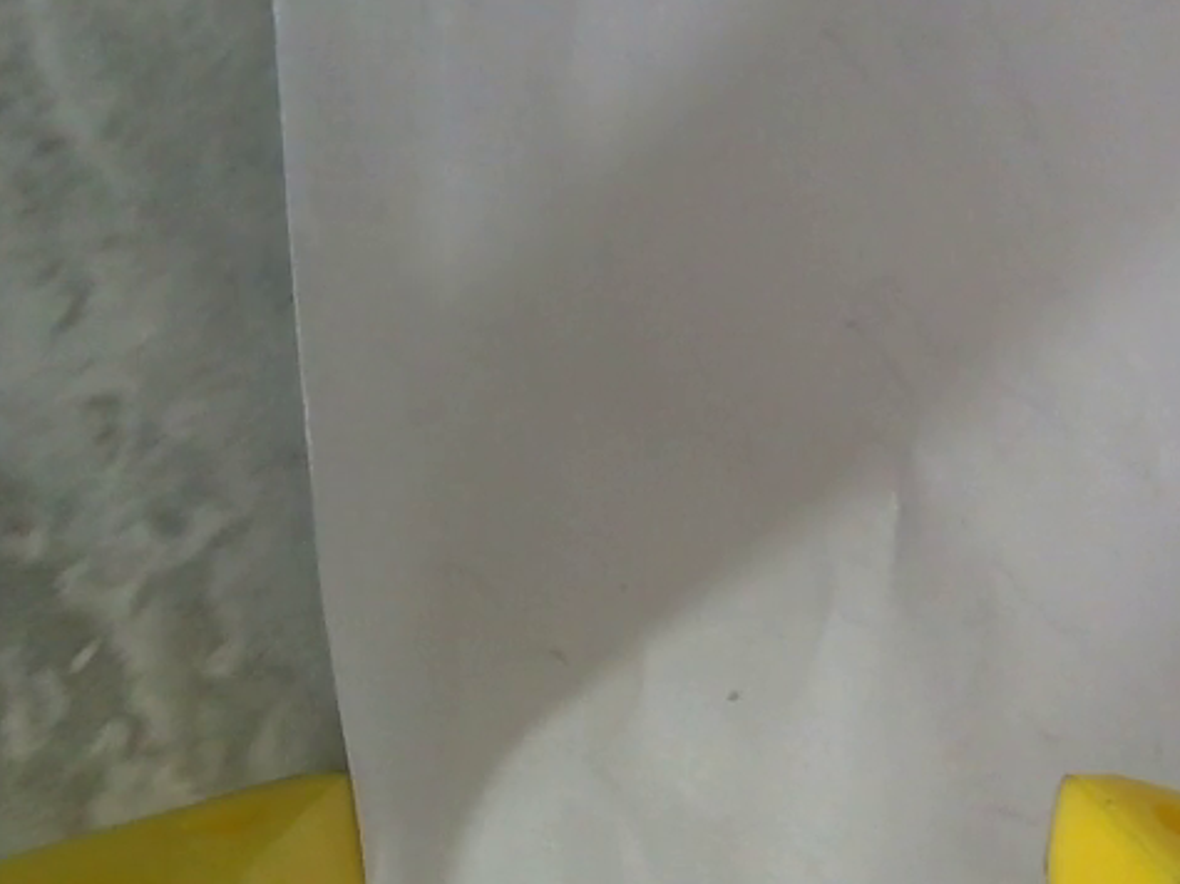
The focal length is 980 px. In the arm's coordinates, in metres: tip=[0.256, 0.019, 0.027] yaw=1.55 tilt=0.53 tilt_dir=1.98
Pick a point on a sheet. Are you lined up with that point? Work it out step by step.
Sheet: at (883, 314)
Going straight down, the gripper lands at: (634, 746)
Gap right in the image ≈ 0.030 m
Gap up in the image ≈ 0.047 m
Image right, in the arm's axes = (cos(yaw), sin(yaw)) = (cos(1.55), sin(1.55)) = (0.021, 1.000)
Image up, in the arm's axes = (-sin(yaw), cos(yaw)) = (-1.000, 0.021)
Move = gap right · image right + gap up · image up = 0.030 · (0.021, 1.000) + 0.047 · (-1.000, 0.021) = (-0.046, 0.031) m
New position = tip + move = (0.256, 0.019) + (-0.046, 0.031) = (0.210, 0.050) m
Distance to move = √((-0.046)² + 0.031²) = 0.055 m
Lined up (within 0.02 m)? 0.055 ≥ 0.02, so no
